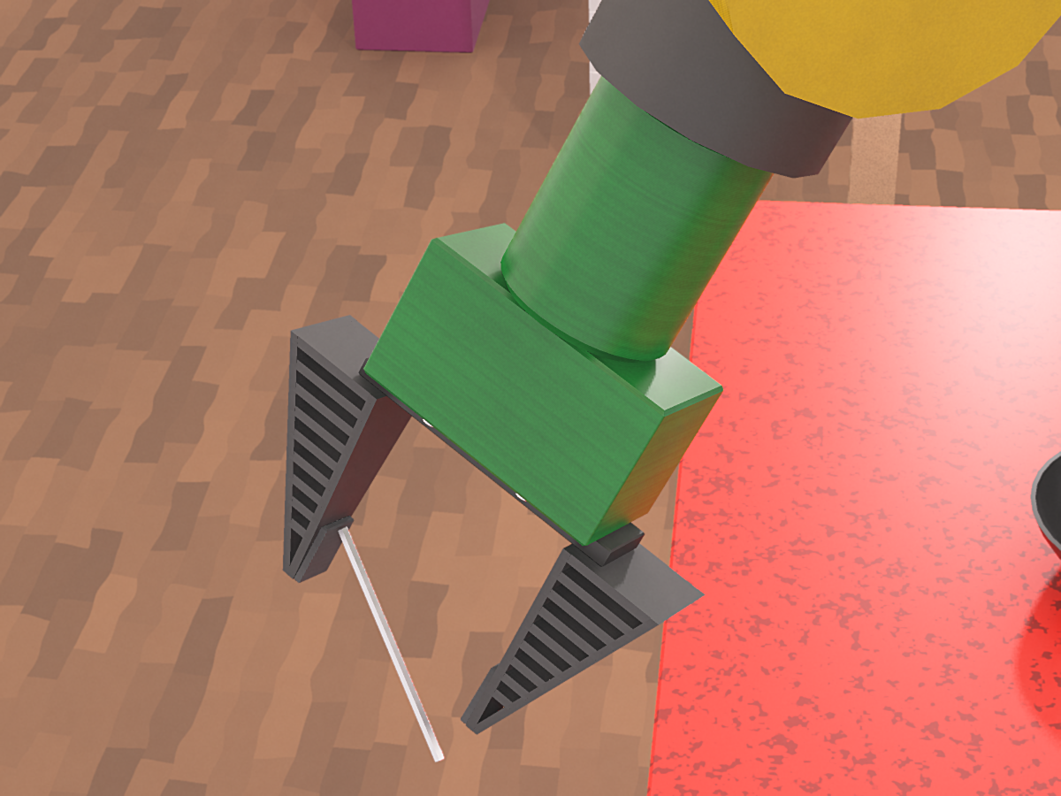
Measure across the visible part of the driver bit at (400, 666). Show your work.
Actual size ≈ 7.4 cm
Edges: (342, 528), (439, 759)
Apparent size = √((439 - 342)² + (759 - 528)²) = 251 px
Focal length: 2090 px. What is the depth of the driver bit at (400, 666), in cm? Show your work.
Distance from the camera = focal length · actual size / apparent size = 2090 · 7.4 / 251 = 61.6 cm
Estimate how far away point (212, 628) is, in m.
2.451
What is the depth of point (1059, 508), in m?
1.229
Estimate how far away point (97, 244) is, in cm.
319.8
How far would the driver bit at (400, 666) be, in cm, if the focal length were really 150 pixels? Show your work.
Distance from the camera = focal length · actual size / apparent size = 150 · 7.4 / 251 = 4.4 cm
